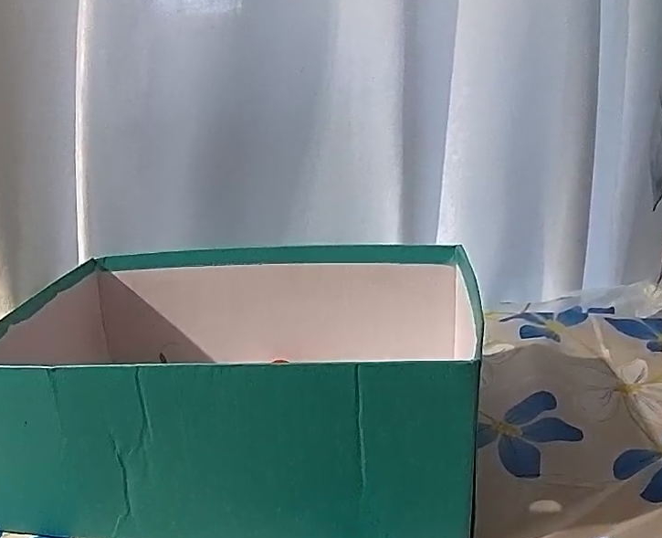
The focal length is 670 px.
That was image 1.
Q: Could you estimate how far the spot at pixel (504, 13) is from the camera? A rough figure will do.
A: 23 inches.
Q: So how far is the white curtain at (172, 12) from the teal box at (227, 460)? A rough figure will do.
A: 16 inches.
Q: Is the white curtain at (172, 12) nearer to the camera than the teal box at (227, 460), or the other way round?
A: The teal box.
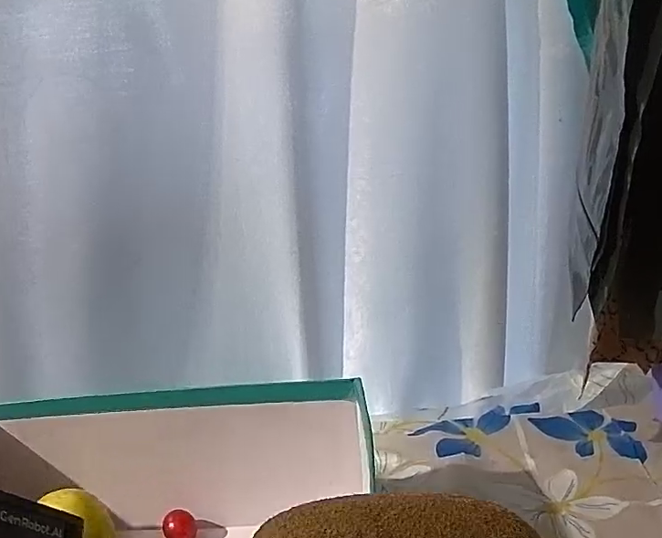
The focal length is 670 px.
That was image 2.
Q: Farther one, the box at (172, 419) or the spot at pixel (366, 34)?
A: The spot at pixel (366, 34).
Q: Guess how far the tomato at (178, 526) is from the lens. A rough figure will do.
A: 17 inches.
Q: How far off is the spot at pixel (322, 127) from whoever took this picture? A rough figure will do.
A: 22 inches.
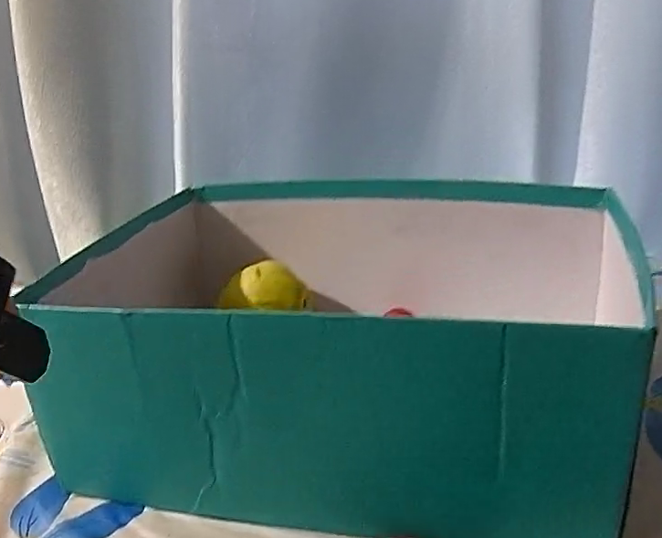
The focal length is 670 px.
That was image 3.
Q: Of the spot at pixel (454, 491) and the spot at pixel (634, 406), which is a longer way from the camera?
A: The spot at pixel (454, 491).
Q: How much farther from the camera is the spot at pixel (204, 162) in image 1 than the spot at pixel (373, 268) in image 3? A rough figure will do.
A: 6 inches.
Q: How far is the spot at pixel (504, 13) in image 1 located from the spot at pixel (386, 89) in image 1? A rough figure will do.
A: 5 inches.
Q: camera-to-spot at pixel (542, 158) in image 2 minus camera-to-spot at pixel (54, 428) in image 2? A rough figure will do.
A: 5 inches.
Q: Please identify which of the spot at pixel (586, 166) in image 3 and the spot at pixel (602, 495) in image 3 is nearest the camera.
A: The spot at pixel (602, 495) in image 3.
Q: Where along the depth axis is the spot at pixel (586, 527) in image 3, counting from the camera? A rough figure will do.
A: 10 inches.
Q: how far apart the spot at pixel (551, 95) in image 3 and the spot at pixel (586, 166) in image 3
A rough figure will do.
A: 3 inches.
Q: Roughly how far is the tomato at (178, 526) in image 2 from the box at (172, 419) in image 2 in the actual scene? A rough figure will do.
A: 3 inches.
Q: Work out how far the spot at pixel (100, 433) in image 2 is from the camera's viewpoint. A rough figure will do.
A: 17 inches.
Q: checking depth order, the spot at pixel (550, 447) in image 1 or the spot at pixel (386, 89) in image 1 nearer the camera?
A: The spot at pixel (550, 447) in image 1.
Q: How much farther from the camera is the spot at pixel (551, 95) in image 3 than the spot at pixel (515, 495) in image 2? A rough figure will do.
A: 3 inches.
